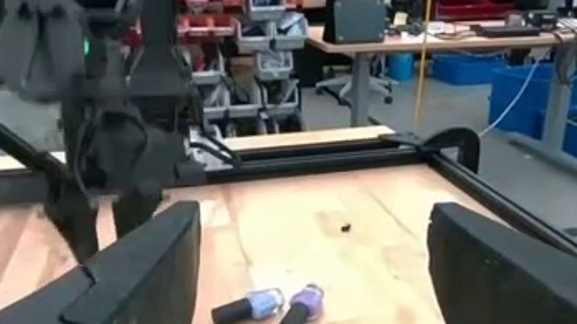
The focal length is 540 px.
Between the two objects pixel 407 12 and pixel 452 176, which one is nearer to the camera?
pixel 452 176

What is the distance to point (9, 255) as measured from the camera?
1.767 feet

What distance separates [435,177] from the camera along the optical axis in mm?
739

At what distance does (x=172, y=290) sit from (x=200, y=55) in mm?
2232

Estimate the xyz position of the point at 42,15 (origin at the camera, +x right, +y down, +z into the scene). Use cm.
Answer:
(-16.6, -9.8, 34.5)

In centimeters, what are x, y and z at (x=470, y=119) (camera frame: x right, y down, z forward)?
(117.9, -28.0, 354.5)

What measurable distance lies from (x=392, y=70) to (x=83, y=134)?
4.020 meters

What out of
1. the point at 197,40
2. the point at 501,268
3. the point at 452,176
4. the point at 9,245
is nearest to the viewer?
the point at 501,268

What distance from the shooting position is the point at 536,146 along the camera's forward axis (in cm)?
315.8

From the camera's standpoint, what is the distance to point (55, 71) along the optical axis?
1.144ft

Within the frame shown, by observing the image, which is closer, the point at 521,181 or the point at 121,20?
the point at 121,20

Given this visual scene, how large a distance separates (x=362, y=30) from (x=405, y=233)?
1.815 metres

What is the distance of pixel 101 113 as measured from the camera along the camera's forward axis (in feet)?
1.319

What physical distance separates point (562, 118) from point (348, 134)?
257.1 cm

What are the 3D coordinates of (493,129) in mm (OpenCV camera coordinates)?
(1299, -210, 3472)

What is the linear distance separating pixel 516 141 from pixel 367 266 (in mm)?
3060

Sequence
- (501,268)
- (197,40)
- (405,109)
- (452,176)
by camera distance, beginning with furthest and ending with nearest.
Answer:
1. (405,109)
2. (197,40)
3. (452,176)
4. (501,268)

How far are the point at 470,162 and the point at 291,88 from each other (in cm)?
160.7

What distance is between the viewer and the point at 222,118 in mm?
2260

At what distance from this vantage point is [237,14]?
87.41 inches

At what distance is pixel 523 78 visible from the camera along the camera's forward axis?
324.3 cm

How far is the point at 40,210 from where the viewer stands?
62.9 centimetres

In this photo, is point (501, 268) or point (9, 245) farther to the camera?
point (9, 245)
